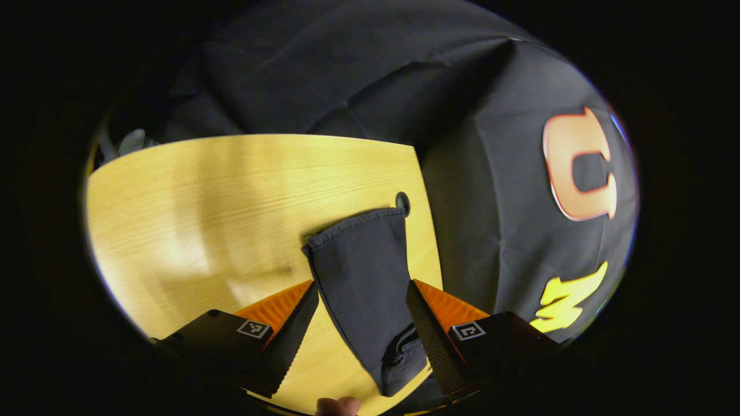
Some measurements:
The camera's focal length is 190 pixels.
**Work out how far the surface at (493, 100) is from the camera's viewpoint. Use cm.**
28.1 centimeters.

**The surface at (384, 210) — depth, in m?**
0.295 meters.

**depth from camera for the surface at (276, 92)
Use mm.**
385 millimeters.

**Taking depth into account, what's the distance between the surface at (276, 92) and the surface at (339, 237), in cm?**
52.0 centimeters.

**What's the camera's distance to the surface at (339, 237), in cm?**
22.0 centimeters.

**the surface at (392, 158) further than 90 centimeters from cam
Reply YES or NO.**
NO.

